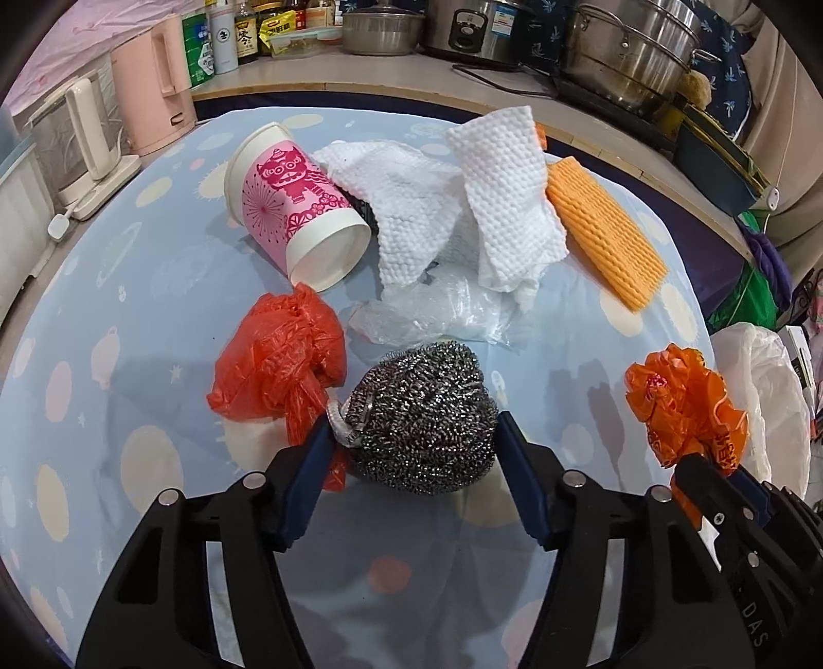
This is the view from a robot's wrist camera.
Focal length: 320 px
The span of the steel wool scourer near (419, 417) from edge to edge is 5.6 centimeters.
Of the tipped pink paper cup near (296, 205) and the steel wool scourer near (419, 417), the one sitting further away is the tipped pink paper cup.
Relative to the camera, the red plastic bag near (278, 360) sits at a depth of 11.6 centimeters.
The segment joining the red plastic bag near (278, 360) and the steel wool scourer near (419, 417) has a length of 5.9 centimeters.
